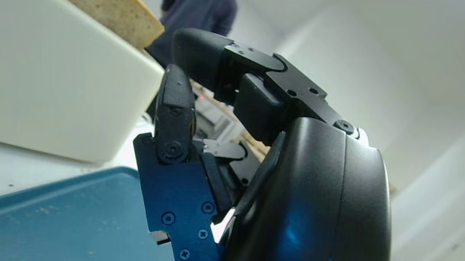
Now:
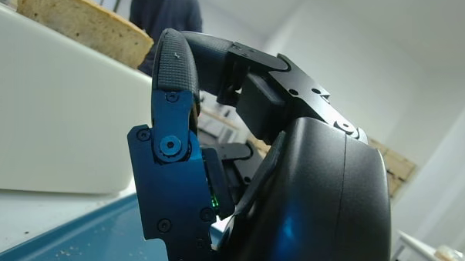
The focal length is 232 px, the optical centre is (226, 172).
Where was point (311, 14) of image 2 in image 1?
[328, 21]
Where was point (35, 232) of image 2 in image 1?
[19, 186]
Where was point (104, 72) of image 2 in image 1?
[109, 49]
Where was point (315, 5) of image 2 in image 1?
[334, 14]
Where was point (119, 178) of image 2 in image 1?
[106, 150]
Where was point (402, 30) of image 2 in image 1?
[411, 57]
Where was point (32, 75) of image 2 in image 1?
[41, 40]
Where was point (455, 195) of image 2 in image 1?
[424, 224]
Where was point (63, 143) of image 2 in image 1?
[59, 108]
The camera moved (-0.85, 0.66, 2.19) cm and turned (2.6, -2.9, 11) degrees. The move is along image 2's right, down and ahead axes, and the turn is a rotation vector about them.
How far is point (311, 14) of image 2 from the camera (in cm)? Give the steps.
Match in image 1: (328, 21)
Lens distortion: small
Without the rotation = (328, 21) rotated by (-2.6, 2.9, -11) degrees = (309, 15)
Disparity in x = 309 - 311 = -2 px, too small to triangulate
Depth by eye: about 301.7 cm
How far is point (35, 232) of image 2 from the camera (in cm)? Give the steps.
Match in image 1: (19, 186)
Lens distortion: small
Without the rotation = (19, 186) rotated by (-2.6, 2.9, -11) degrees = (45, 233)
Disparity in x = 45 - 35 = 10 px
Pixels from centre = 45 - 226 = -181 px
Depth = (focal length * move right - pixels from centre * move ahead) / disparity = (232 * (-0.85) - (-181) * 2.19) / 10 = (-197.2 - (-396.39)) / 10 = 199.19 / 10 = 19.9 cm
